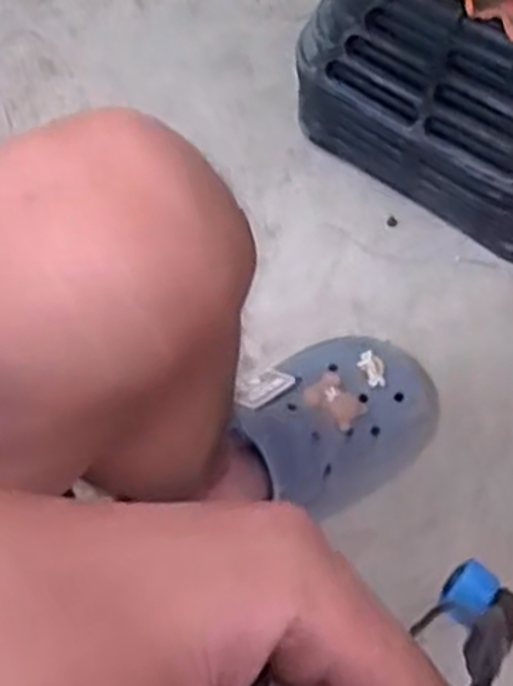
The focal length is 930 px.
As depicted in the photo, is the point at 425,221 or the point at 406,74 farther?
the point at 425,221

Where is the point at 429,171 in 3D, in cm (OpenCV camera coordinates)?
(13.7, -13.5, 71.4)

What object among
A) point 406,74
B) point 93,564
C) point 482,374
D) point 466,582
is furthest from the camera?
point 482,374

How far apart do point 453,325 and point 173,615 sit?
1.964ft

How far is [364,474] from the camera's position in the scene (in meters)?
0.666

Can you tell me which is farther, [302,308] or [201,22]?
[201,22]

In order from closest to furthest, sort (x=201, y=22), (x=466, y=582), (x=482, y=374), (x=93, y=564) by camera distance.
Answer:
(x=93, y=564)
(x=466, y=582)
(x=482, y=374)
(x=201, y=22)

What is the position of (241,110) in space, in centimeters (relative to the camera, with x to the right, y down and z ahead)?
(-1.4, -21.2, 83.0)

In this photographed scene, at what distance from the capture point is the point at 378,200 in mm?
793

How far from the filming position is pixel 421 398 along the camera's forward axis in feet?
2.228

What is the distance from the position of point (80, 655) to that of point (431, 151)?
22.81 inches

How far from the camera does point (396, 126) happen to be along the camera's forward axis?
694 millimetres

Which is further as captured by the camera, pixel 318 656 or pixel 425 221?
pixel 425 221

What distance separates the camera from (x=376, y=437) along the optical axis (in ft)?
2.201

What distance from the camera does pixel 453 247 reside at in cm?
77.5

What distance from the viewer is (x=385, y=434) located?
0.672m

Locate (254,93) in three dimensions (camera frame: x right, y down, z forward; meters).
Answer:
(-0.002, -0.230, 0.838)

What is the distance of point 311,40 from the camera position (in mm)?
696

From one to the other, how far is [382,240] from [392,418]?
178mm

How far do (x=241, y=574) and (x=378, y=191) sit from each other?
2.116ft

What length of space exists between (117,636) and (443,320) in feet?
1.987

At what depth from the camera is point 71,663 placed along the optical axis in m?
0.169

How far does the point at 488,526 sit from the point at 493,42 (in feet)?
1.120
